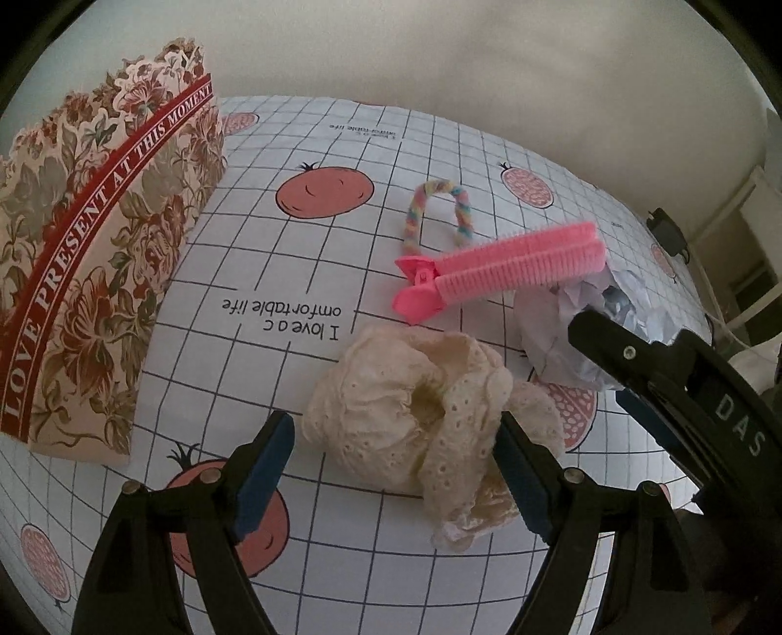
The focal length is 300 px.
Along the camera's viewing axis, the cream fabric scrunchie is 109 mm out.
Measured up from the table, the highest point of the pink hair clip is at 78 mm.
